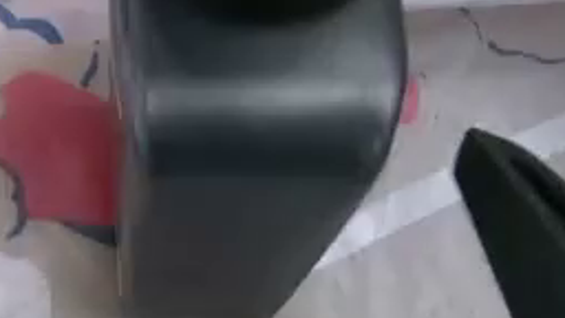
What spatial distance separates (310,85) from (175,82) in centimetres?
1.4

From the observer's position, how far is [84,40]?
0.152 meters

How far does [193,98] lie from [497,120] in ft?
0.458

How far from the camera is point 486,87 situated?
0.202 metres

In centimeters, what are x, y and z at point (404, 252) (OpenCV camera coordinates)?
(2.8, 2.3, 18.3)

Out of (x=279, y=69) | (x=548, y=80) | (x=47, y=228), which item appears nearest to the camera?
(x=279, y=69)

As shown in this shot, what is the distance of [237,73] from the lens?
7.8 cm

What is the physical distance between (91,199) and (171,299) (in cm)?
4.6

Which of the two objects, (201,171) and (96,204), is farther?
(96,204)

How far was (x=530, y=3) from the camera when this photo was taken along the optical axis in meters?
0.204

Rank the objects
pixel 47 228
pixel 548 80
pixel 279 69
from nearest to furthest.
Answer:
pixel 279 69 < pixel 47 228 < pixel 548 80

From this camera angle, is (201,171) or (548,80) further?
(548,80)

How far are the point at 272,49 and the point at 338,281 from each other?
0.106 meters

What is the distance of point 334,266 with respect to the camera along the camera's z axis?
178mm

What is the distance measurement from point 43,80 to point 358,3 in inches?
4.02

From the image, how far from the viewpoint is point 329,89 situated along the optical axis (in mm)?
78

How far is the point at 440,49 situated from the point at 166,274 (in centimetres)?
11.1

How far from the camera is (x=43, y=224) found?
164 millimetres

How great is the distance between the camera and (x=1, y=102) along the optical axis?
0.162 metres

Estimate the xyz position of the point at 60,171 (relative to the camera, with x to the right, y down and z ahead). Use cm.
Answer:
(-5.3, 0.3, 16.7)

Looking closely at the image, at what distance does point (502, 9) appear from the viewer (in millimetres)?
203

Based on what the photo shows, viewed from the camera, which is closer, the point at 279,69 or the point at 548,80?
the point at 279,69

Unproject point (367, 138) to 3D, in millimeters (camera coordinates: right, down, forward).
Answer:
(9, -2, 81)
